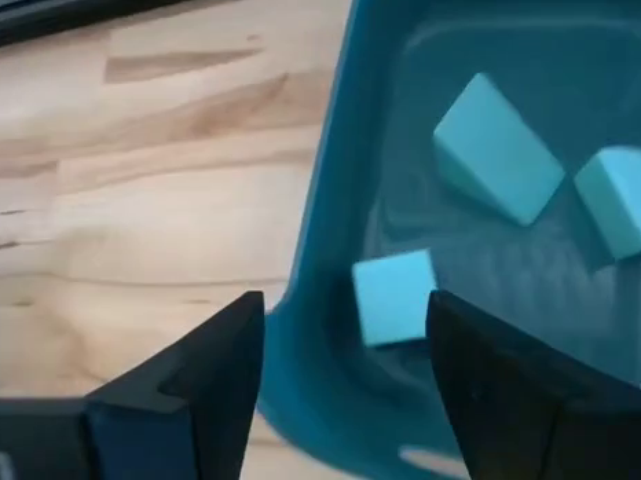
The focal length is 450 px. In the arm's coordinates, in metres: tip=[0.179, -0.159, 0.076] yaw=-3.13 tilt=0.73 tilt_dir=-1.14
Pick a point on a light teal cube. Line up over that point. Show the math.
Light teal cube: at (395, 279)
Going straight down, the gripper lands at: (393, 333)
Offset right in the image: about 0.001 m
Offset up in the image: about 0.020 m
Image right, in the arm's axes = (cos(yaw), sin(yaw)) = (cos(-3.13), sin(-3.13)) = (-1.000, -0.012)
Image up, in the arm's axes = (-sin(yaw), cos(yaw)) = (0.012, -1.000)
Move = offset right * image right + offset up * image up = 0.001 * (-1.000, -0.012) + 0.020 * (0.012, -1.000) = (-0.001, -0.020) m
New position = tip + move = (0.179, -0.159) + (-0.001, -0.020) = (0.178, -0.179) m
Distance to move = sqrt((-0.001)^2 + (-0.020)^2) = 0.02002 m
Lined up already (within 0.02 m)? 0.02002 >= 0.02, so no
